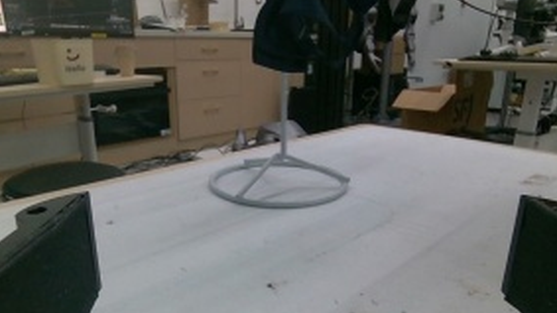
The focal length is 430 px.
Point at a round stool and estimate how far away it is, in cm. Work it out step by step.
Pixel: (56, 176)
Edge pixels: (3, 188), (109, 165)
Size in pixels = sqrt((109 - 3)**2 + (188 - 165)**2) = 108 px
Physical size ~ 28.3 cm
Distance = focal length * physical size / size in pixels = 430 * 28.3 / 108 = 112.7 cm
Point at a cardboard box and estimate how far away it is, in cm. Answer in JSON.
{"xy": [441, 109], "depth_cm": 218.6}
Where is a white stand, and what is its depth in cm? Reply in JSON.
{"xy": [325, 193], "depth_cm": 39.8}
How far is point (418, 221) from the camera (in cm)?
34.1
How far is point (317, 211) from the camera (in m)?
0.357
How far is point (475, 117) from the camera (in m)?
2.367
